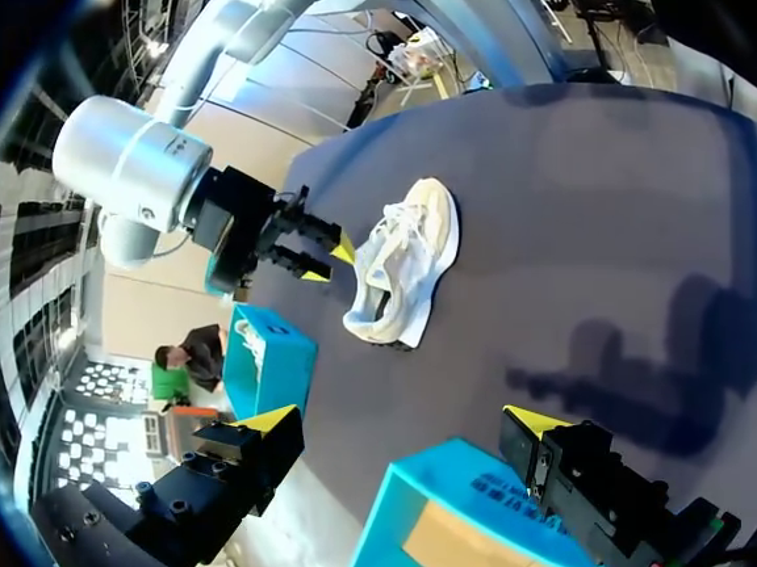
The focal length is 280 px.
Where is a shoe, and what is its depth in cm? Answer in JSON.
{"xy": [405, 260], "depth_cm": 38.3}
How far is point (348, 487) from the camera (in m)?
0.513
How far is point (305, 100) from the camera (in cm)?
182.1
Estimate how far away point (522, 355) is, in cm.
33.9
